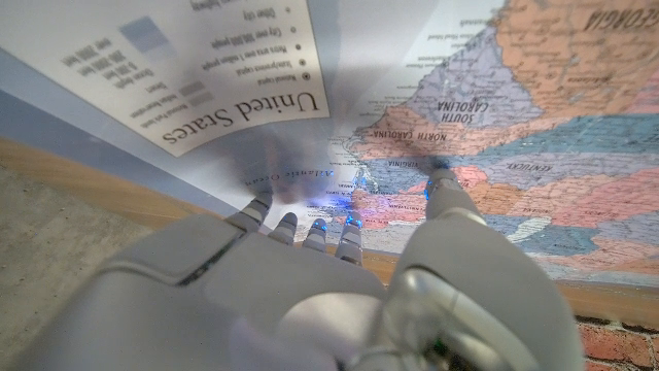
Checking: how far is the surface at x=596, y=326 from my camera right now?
Looks like 0.51 m.
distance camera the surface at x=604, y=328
0.51 m or so.
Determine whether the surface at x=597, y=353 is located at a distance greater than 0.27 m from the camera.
Yes.
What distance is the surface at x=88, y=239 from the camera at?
Its depth is about 0.40 m.
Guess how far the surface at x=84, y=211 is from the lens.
The surface at x=84, y=211 sits about 0.39 m away.
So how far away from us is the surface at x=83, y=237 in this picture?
About 0.40 m.
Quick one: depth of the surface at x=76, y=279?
Roughly 0.39 m.
